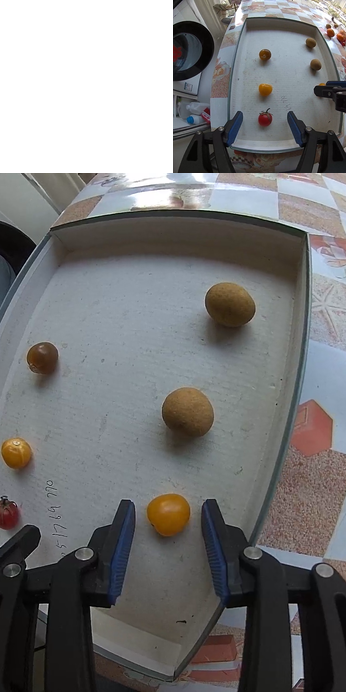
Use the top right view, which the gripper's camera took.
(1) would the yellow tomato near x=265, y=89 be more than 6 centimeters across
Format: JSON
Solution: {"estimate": false}
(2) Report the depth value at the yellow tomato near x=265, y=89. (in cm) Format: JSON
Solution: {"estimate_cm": 12.7}
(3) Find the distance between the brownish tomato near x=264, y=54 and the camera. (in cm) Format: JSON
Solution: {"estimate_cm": 13.9}
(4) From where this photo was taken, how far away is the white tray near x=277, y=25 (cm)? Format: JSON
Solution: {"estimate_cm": 17.4}
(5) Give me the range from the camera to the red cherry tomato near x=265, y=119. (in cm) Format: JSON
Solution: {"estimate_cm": 11.8}
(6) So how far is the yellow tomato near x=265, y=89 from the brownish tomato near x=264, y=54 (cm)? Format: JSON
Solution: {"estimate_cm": 6.5}
